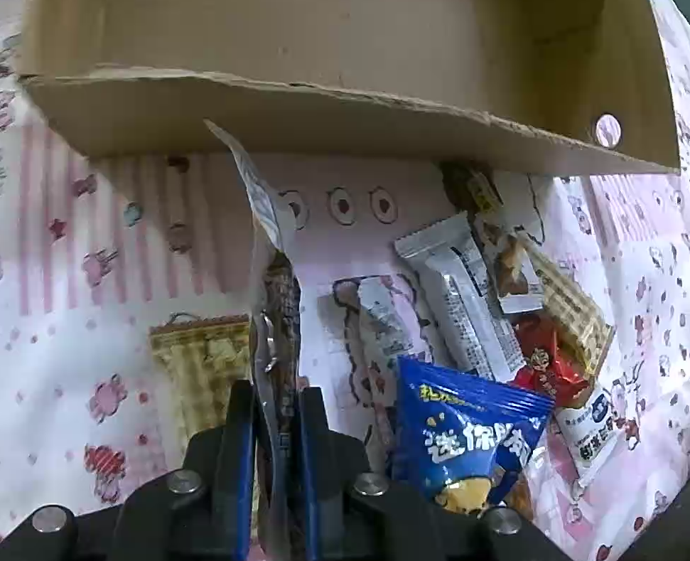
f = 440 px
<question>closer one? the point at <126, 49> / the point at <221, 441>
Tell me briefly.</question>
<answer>Pretty sure it's the point at <221, 441>.</answer>
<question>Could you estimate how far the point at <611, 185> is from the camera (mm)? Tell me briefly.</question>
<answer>Estimated at 281 mm.</answer>
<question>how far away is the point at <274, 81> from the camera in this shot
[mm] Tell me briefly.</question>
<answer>Depth: 181 mm.</answer>
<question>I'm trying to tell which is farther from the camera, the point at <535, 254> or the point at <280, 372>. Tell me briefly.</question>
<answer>The more distant is the point at <535, 254>.</answer>
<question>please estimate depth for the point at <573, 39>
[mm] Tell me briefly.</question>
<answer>226 mm from the camera.</answer>
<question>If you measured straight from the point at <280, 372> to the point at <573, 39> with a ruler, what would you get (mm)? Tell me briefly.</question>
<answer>They're about 274 mm apart.</answer>
